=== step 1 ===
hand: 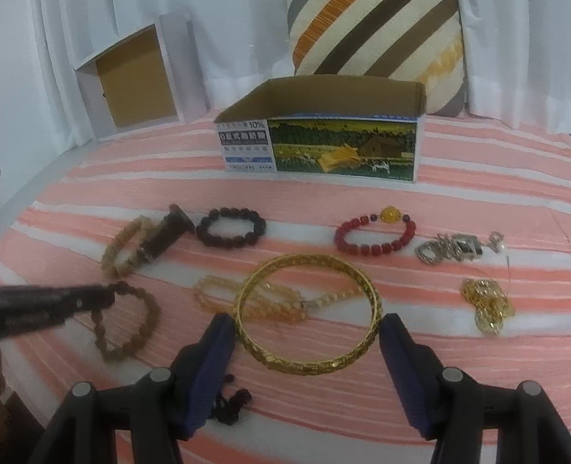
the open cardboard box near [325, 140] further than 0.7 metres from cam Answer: No
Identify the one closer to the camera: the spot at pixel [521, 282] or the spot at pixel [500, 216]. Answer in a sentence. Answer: The spot at pixel [521, 282] is closer to the camera.
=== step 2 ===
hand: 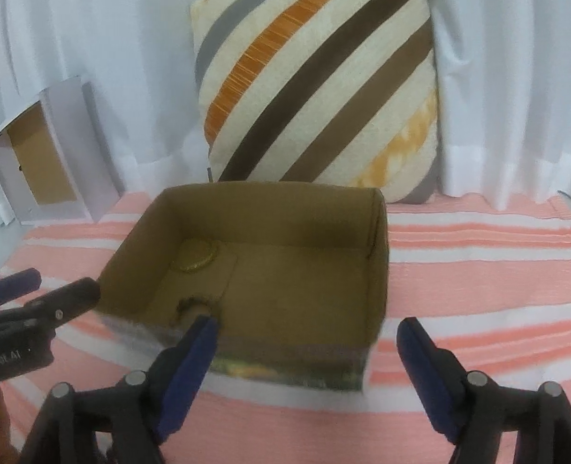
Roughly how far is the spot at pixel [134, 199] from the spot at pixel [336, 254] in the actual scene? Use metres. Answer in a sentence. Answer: My estimate is 0.461 metres.
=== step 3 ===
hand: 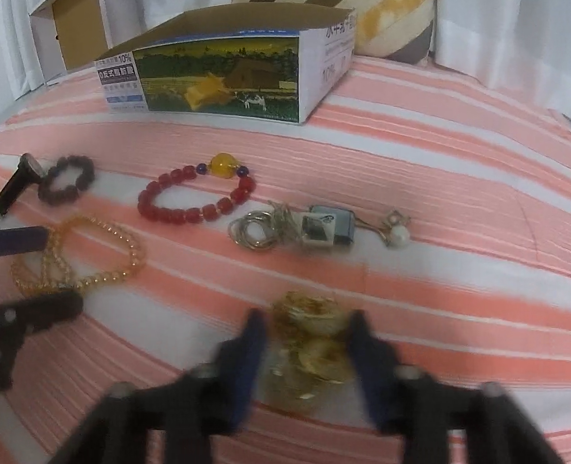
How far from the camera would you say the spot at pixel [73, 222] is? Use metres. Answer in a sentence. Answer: I'd estimate 0.172 metres.
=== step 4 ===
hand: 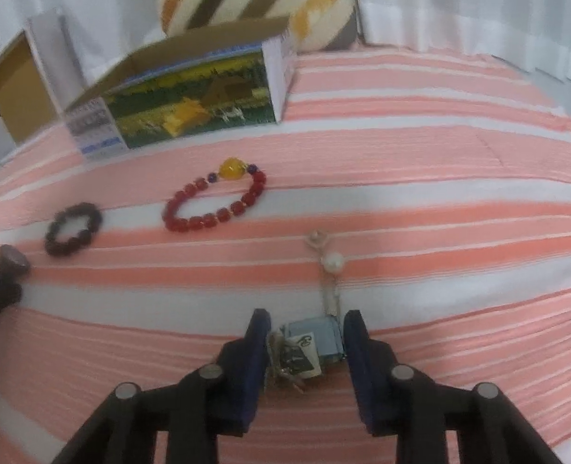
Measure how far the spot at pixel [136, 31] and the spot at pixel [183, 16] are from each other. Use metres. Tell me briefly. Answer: ~0.143 metres
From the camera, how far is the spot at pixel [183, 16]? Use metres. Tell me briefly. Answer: Around 0.398 metres.
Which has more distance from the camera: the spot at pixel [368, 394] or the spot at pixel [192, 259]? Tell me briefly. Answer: The spot at pixel [192, 259], by depth.
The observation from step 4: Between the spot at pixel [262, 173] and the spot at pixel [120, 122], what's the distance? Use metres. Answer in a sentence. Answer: It's about 0.197 metres.
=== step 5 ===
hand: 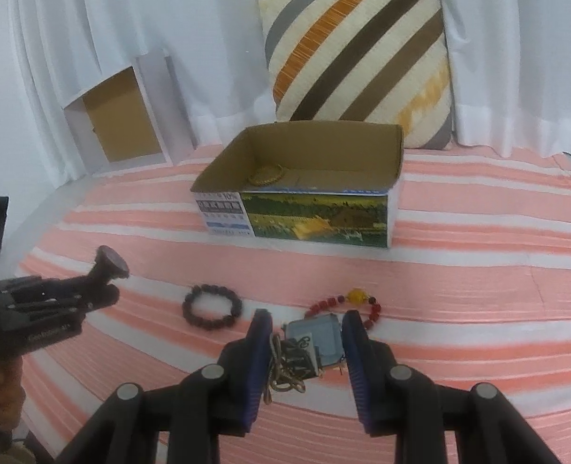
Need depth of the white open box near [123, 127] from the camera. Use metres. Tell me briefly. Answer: Approximately 0.791 metres.
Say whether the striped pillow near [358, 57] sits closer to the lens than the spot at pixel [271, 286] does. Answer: No
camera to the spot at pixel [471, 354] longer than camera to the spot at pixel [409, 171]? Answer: No
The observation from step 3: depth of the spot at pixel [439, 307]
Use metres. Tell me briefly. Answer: Approximately 0.122 metres.
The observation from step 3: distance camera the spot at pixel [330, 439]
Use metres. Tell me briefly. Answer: 0.087 metres from the camera.
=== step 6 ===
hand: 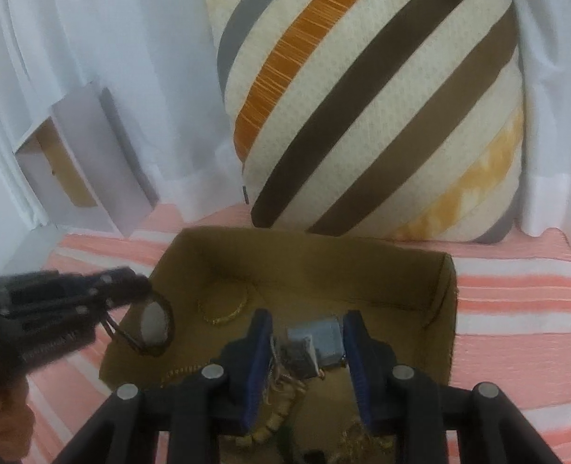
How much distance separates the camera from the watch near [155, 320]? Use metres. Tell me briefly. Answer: About 0.259 metres.
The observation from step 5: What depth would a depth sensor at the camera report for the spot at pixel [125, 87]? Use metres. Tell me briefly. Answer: Around 0.681 metres.
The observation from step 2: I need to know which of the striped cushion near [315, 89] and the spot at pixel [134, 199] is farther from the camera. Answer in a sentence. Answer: That would be the spot at pixel [134, 199].
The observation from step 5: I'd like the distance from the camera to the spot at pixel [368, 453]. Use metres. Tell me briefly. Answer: Close to 0.168 metres.
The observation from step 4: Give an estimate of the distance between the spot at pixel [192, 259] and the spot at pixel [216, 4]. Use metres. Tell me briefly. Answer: roughly 0.474 metres
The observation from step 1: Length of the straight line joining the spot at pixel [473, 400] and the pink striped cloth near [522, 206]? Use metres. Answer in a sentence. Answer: My estimate is 0.324 metres.
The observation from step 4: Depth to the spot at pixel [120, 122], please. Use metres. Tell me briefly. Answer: Depth: 0.265 metres.
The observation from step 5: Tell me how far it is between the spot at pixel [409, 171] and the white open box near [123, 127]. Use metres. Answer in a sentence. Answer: They're about 0.850 metres apart.
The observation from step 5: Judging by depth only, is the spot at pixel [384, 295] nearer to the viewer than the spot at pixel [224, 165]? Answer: Yes
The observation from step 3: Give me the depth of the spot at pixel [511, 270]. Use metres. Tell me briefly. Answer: Looks like 0.131 metres.
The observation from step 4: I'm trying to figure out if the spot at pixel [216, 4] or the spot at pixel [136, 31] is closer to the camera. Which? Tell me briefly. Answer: Should be the spot at pixel [216, 4].
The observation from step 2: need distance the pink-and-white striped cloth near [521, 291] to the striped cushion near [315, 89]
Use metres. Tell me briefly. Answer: Approximately 0.377 metres.
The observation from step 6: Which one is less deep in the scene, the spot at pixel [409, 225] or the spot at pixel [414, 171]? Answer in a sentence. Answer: The spot at pixel [414, 171] is the nearer one.
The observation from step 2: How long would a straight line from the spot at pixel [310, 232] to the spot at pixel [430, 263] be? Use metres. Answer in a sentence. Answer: The distance is about 0.159 metres.
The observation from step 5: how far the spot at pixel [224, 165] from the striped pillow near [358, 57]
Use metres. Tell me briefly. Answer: 0.318 metres or so.
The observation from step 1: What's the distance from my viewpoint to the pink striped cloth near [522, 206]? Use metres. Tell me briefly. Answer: Around 0.260 metres.
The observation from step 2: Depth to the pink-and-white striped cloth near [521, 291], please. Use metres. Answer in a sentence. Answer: That's 0.262 metres.
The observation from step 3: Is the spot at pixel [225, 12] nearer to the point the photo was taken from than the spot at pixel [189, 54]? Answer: No
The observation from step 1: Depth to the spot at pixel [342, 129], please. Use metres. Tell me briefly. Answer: Around 0.312 metres.
